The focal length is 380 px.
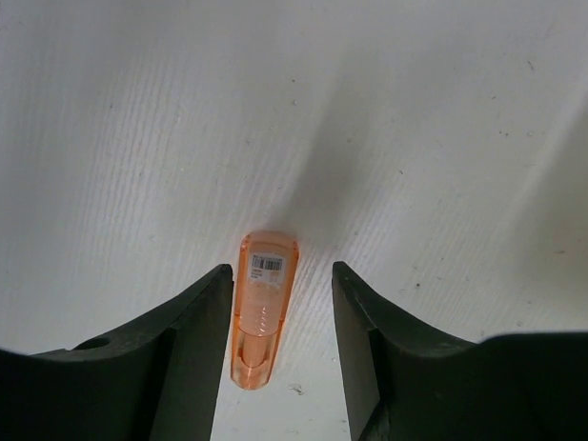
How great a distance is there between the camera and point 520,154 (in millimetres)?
169

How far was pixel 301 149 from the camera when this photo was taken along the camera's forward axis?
0.165 meters

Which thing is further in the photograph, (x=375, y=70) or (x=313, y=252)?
(x=313, y=252)

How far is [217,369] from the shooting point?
12.0 centimetres

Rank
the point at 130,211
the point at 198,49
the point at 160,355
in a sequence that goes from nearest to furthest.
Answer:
1. the point at 160,355
2. the point at 198,49
3. the point at 130,211

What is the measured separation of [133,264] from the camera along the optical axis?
7.08 inches

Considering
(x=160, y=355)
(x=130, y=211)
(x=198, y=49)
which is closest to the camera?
(x=160, y=355)

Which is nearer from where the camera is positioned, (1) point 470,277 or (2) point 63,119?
(2) point 63,119

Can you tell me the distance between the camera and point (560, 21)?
153 millimetres

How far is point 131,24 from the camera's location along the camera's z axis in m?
0.148

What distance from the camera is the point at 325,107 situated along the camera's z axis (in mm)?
160

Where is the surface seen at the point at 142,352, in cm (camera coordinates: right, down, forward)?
(-2.7, 2.4, 6.6)

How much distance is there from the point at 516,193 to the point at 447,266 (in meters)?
0.046

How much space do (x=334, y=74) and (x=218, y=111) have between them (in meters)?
0.051

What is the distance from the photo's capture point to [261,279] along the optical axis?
170 millimetres

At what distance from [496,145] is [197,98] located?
5.21 inches

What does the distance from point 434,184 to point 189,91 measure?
115 millimetres

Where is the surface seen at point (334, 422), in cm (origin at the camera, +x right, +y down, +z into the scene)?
(2.4, 11.7, 21.5)

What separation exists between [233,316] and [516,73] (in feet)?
0.545

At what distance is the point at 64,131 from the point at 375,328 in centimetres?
15.2

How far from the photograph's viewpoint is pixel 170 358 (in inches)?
3.02

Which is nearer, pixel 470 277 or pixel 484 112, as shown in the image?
pixel 484 112

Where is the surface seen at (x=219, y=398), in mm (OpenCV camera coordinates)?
(-41, 99, 207)
